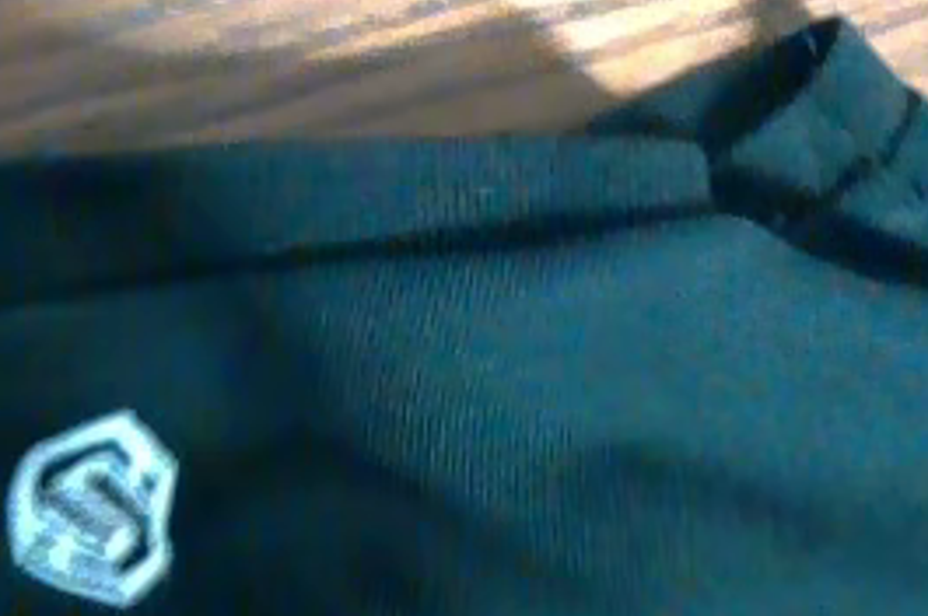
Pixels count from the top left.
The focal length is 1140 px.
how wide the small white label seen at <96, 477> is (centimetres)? About 1.4cm.
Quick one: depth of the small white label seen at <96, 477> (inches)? Maybe 4.3in.
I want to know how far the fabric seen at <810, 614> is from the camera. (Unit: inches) I'd say 5.5in.
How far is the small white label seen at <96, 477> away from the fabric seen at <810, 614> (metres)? Estimated: 0.086m.
